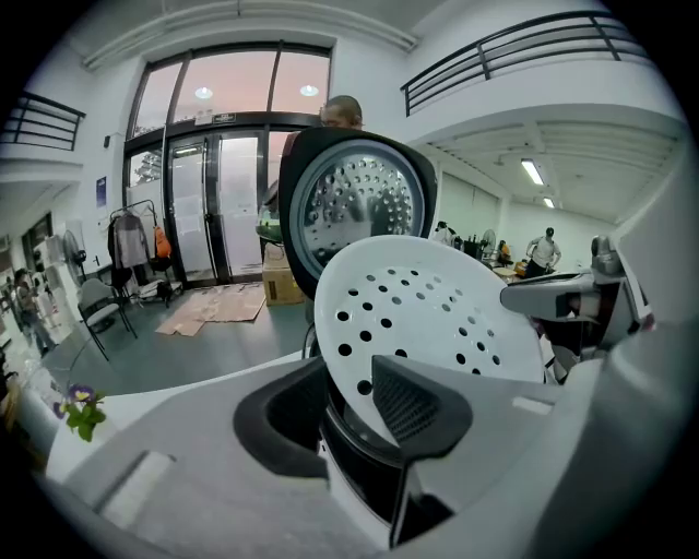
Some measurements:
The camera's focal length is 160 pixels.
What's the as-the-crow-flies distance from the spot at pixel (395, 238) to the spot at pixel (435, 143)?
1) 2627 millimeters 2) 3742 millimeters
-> 2
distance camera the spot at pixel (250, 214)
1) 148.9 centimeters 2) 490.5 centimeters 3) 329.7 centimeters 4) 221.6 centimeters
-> 4
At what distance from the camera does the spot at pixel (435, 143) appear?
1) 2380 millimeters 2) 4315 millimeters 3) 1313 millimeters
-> 1
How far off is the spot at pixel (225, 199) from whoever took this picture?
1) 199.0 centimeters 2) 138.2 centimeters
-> 1
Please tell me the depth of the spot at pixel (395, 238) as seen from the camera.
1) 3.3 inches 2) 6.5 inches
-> 2
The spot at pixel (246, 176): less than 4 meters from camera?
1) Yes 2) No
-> 1
